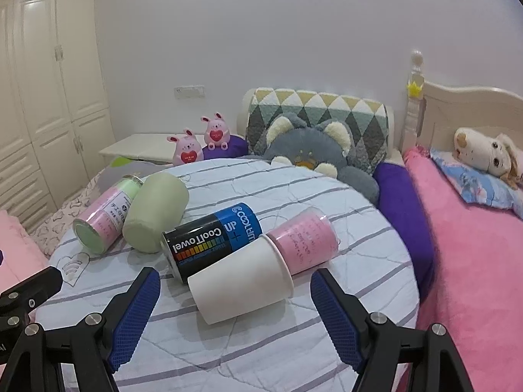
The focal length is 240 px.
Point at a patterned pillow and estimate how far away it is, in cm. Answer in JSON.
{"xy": [365, 117], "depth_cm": 86.7}
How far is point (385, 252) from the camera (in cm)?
27.5
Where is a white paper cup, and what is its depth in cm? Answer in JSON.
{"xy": [252, 278], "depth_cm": 20.2}
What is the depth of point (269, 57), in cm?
104.1
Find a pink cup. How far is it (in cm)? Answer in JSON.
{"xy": [305, 240], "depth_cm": 24.4}
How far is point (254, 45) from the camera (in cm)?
103.2
